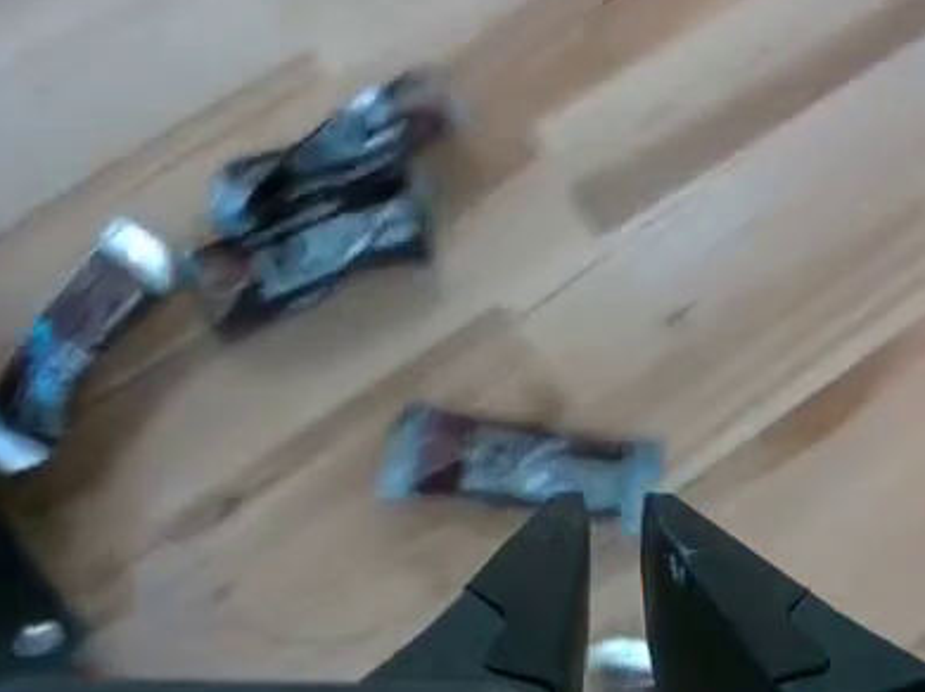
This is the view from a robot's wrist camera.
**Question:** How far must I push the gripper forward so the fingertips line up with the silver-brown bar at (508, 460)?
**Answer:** 132 mm.

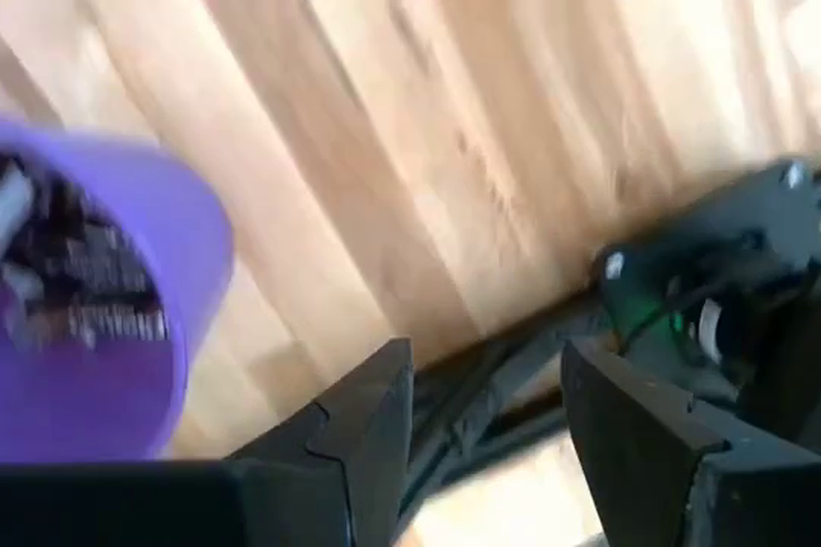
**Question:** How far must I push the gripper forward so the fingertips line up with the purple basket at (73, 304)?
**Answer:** 117 mm.

